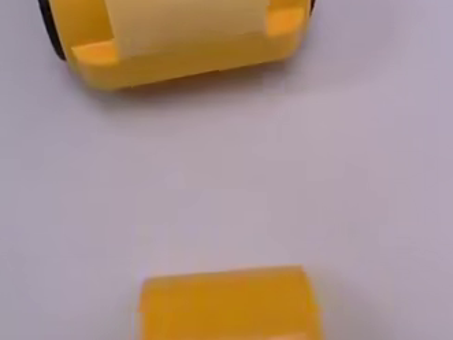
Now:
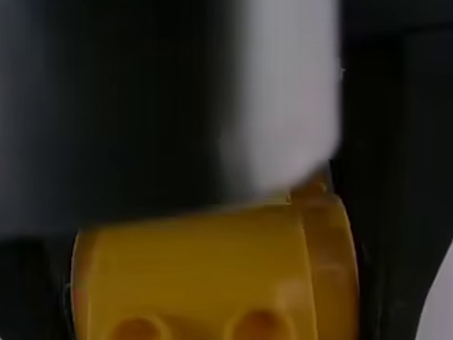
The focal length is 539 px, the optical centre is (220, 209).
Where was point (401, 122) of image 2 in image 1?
out of view
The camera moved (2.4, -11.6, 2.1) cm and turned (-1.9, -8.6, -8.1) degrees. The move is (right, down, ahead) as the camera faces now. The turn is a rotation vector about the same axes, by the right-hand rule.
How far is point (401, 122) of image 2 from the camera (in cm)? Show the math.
Match in image 1: out of view, so can't triangulate
Depth: about 7.5 cm
